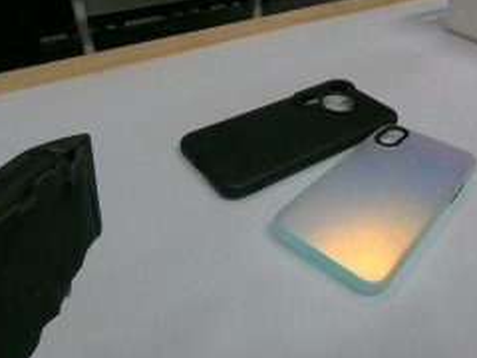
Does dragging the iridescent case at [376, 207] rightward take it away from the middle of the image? yes
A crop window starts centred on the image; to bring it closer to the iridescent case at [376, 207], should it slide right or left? right
